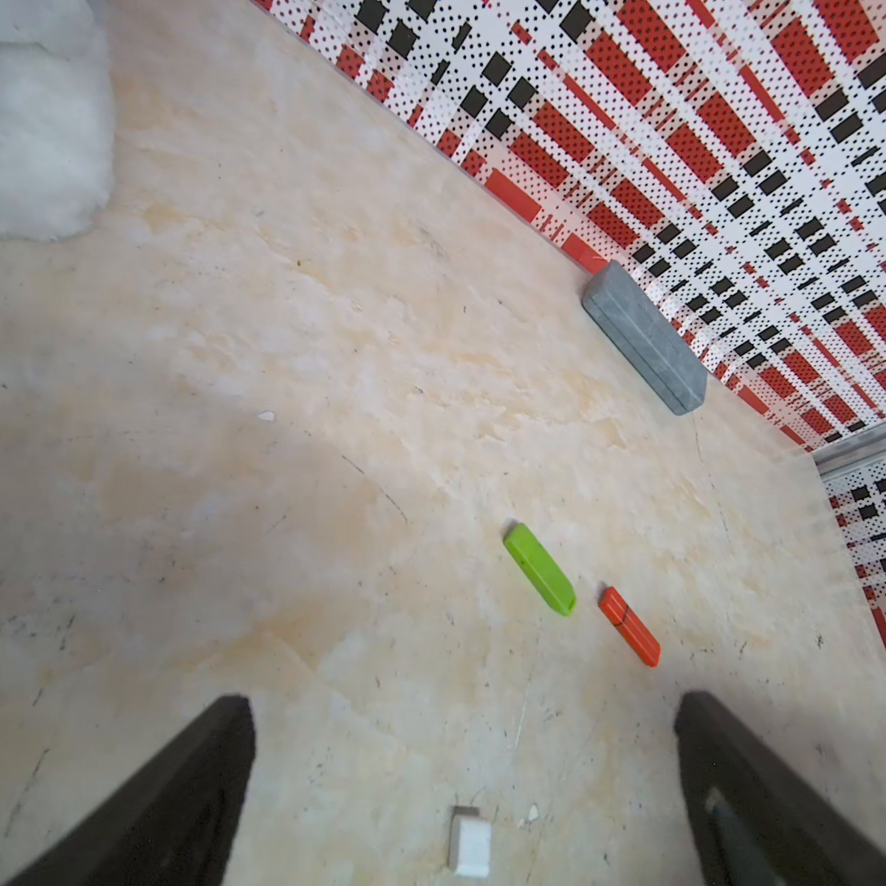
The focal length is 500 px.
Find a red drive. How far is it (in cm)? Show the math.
Position in the image: (628, 624)
Endpoints: (601, 590), (659, 663)
Apparent size = √((659 − 601)² + (663 − 590)²) = 93 px
Physical size ≈ 6.1 cm
Distance from the camera = focal length × physical size / apparent size = 500 × 6.1 / 93 = 32.8 cm
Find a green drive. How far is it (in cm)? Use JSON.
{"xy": [539, 568], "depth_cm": 30.5}
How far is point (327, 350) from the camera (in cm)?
28.4
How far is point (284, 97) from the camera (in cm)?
35.5
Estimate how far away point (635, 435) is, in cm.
46.4
